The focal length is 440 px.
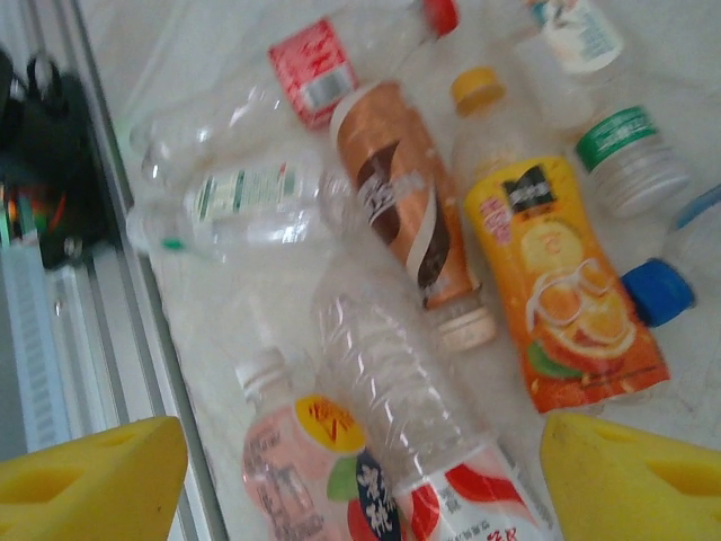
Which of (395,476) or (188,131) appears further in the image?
(188,131)

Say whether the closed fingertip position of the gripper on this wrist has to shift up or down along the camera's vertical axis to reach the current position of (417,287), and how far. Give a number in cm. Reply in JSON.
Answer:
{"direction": "up", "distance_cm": 2.6}

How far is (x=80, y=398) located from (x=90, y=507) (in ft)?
1.070

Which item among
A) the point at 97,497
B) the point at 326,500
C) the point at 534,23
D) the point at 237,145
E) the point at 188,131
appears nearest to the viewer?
the point at 97,497

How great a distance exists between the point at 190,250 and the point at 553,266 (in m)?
0.237

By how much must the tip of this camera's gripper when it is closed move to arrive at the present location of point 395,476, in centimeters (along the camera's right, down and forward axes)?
(1.8, 6.4, 12.1)

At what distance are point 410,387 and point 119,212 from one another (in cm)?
29.0

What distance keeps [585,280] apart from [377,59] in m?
0.204

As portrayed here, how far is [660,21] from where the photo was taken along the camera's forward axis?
29.3 cm

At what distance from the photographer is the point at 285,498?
0.215 metres

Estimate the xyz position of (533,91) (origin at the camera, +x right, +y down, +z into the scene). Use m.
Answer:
(0.108, -0.109, 0.266)

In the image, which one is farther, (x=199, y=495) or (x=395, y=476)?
(x=199, y=495)

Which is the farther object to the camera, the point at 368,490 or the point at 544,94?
the point at 544,94

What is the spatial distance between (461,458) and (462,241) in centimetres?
11.7

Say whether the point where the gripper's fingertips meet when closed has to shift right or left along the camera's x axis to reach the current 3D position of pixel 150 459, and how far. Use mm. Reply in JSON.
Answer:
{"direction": "left", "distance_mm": 38}

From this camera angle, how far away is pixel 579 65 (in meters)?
0.238

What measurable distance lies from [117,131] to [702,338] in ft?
1.526

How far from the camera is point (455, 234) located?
251 millimetres

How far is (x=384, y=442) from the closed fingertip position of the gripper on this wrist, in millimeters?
141

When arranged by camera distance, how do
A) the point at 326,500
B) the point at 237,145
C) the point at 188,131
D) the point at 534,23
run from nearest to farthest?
the point at 326,500 < the point at 534,23 < the point at 188,131 < the point at 237,145

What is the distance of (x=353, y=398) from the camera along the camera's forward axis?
0.813 ft

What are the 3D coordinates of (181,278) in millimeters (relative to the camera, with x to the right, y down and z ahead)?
(-133, 5, 339)

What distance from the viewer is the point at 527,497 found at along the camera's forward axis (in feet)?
0.652

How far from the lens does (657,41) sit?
29.0 cm

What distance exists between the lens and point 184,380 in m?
0.317

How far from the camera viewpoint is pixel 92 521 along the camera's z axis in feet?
0.206

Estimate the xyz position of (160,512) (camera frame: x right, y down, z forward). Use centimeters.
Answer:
(-3.7, 4.5, 8.3)
